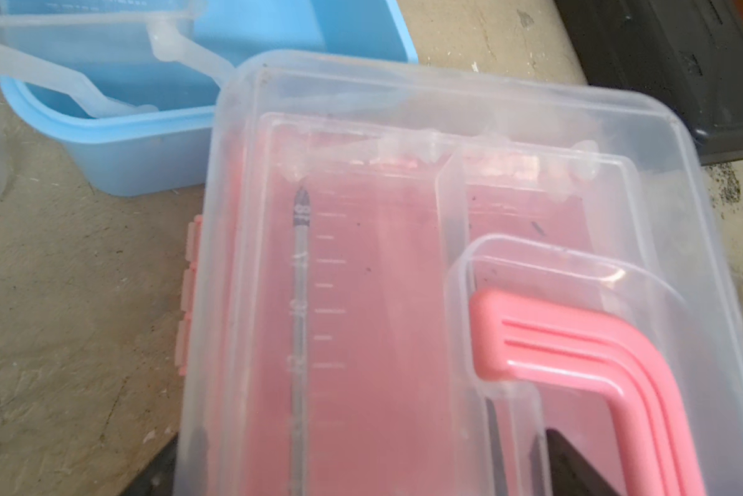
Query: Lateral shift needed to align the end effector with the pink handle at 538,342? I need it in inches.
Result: My estimate is 1.7 inches right.
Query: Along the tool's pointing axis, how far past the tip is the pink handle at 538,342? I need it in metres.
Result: Still 0.021 metres.
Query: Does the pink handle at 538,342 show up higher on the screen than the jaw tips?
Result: Yes.
